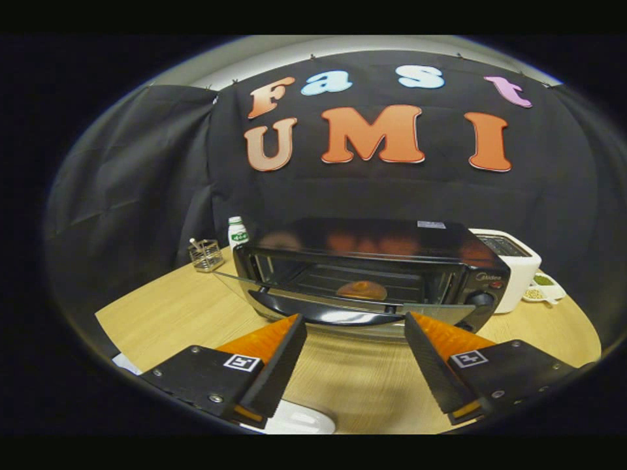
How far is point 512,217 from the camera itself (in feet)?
1.66

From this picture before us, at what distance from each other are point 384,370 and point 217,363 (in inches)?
10.69

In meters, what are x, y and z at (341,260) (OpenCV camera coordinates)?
(0.033, 0.036, 0.258)

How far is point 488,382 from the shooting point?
0.04m

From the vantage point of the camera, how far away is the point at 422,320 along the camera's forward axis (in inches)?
4.73

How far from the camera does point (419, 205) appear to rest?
2.188ft

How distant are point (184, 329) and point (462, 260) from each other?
0.56 meters

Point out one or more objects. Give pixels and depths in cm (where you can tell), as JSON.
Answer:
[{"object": "wooden table", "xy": [178, 313]}, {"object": "white plate", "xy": [296, 421]}, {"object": "small bottle", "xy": [237, 231], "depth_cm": 68.1}, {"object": "clear holder", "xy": [206, 254]}, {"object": "black toaster oven", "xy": [381, 261], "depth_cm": 23.5}, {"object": "white toaster", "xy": [514, 264], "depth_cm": 23.2}]

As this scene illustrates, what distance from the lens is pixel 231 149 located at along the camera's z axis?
0.95 m

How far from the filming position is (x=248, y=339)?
0.360 feet

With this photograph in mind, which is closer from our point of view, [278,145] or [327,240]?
[327,240]

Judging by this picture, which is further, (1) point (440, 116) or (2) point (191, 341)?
(1) point (440, 116)

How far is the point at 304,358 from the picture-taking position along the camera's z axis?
0.29 m

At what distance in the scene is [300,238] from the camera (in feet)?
1.15

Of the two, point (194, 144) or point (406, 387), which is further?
point (194, 144)

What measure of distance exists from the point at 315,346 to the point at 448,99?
34.93 inches

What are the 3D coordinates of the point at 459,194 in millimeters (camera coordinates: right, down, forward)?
(481, -167, 584)

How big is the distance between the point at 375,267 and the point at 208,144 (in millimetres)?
1219
